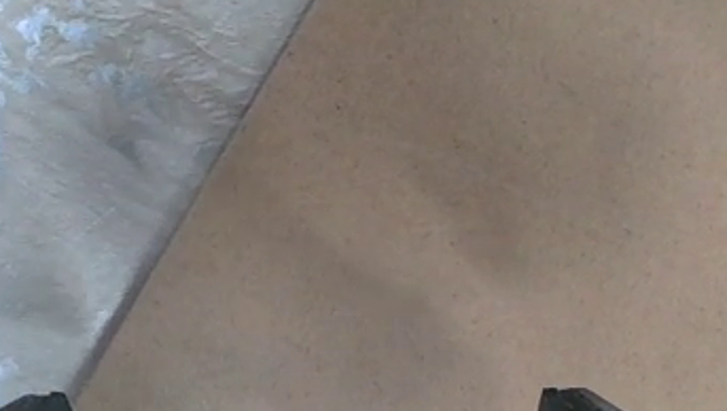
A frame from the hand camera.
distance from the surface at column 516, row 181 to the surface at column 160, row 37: 67 mm
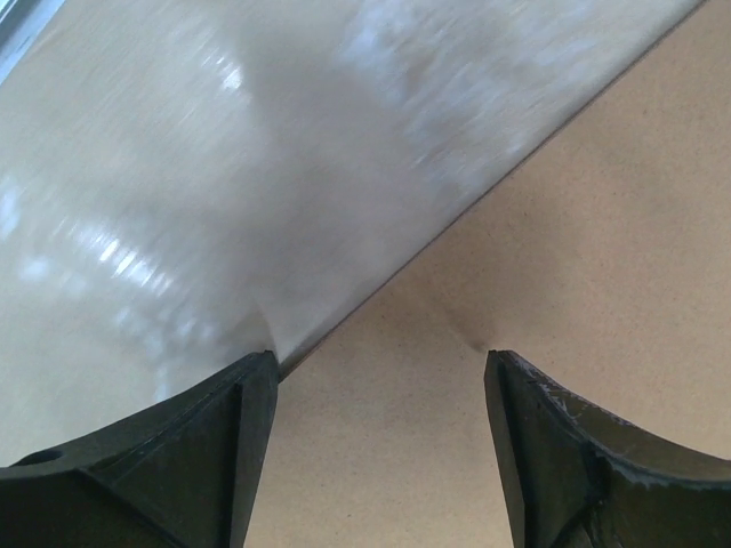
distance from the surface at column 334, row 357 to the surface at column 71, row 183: 85 mm
